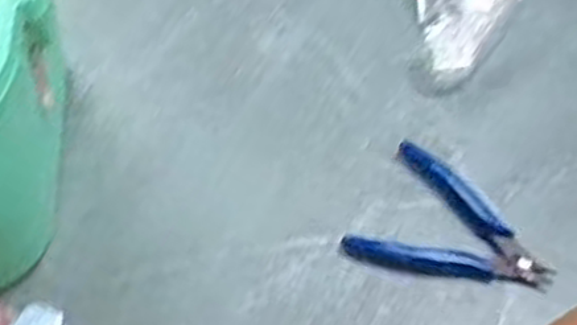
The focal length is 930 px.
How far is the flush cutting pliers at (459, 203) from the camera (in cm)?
56.6
